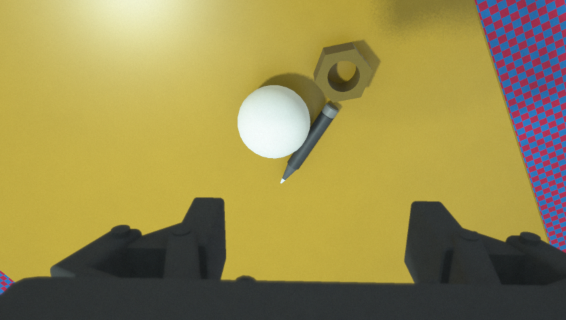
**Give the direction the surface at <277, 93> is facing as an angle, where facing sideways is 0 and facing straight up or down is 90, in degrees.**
14

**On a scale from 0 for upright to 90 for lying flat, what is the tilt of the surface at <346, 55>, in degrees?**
90

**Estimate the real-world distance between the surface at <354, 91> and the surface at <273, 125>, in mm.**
72

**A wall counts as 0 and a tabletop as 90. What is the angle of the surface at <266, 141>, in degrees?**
79

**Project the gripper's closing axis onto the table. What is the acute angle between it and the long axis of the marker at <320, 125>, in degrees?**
61

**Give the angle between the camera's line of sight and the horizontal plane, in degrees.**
60

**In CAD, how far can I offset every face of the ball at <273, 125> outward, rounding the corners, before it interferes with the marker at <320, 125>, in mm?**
12

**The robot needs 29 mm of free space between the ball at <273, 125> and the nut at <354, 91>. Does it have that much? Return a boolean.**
false

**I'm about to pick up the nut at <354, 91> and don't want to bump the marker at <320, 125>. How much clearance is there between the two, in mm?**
7

